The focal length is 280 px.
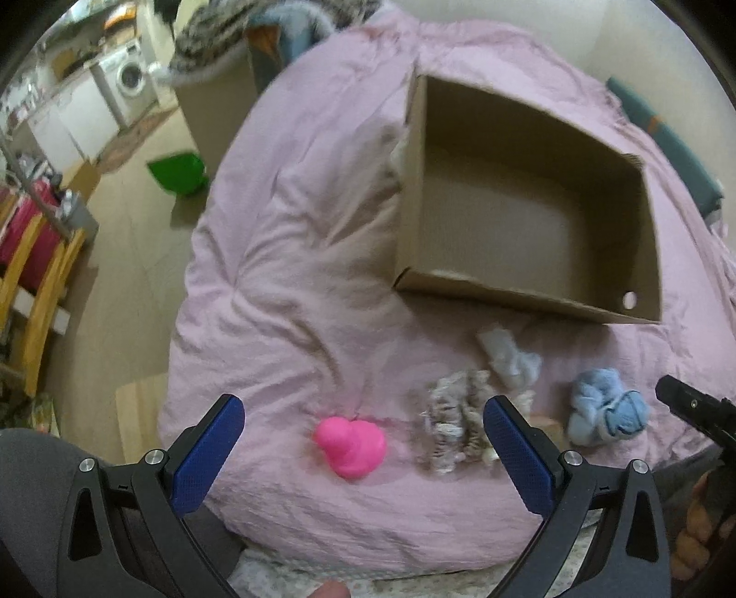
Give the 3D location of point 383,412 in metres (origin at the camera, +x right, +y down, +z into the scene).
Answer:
(0.015, 0.078, 0.211)

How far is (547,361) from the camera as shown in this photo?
232 mm

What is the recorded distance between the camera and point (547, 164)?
9.81 inches

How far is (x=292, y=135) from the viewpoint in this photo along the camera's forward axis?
0.316m

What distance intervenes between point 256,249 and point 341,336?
0.140 meters

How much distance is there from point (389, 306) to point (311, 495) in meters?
0.167

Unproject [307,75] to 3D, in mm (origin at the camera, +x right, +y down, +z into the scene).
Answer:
(-96, -397, 344)

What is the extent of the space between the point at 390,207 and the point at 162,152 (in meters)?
1.739

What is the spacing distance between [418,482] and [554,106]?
104.4 cm

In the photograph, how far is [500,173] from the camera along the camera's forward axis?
0.276m

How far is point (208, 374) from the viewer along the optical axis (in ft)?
0.728

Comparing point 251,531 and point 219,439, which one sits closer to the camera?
point 219,439

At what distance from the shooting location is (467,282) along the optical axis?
172 millimetres

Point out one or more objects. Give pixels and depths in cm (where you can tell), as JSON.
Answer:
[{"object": "blue fish plush", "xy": [606, 409]}, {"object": "washing machine", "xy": [129, 81]}, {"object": "pink soft toy", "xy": [351, 443], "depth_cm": 17.7}, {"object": "green bin", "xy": [179, 172], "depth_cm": 81.0}, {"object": "empty cardboard box", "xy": [520, 295], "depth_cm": 17.6}]

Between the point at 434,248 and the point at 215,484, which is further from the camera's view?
the point at 434,248

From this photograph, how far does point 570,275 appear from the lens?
266mm

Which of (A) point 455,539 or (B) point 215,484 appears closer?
(A) point 455,539

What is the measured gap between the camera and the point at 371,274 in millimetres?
258
